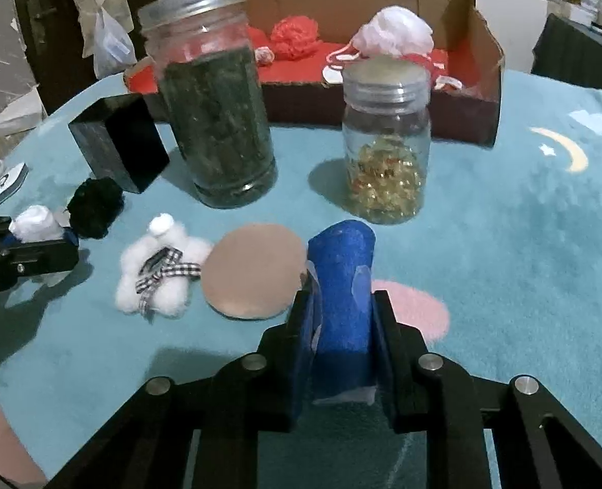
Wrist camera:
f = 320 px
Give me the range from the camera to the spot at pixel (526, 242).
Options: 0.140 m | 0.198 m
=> 0.140 m
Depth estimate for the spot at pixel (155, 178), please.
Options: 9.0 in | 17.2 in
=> 9.0 in
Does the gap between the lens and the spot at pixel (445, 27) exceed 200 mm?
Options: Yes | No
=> Yes
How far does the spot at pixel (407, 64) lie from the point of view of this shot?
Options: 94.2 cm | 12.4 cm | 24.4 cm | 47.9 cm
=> 12.4 cm
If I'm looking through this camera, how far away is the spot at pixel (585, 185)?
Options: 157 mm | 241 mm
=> 157 mm
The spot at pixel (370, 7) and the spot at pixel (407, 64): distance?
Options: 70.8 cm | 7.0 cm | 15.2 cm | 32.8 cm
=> 32.8 cm
